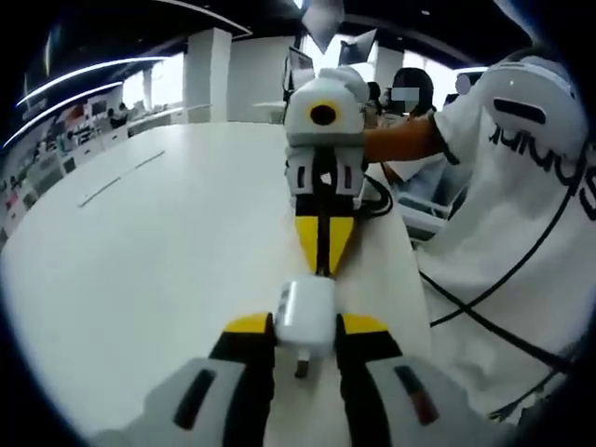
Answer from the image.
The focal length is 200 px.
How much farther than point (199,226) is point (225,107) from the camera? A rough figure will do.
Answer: 3536 mm.
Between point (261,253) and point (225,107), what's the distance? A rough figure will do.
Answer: 4788 mm.
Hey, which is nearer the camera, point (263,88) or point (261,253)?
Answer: Point (261,253).
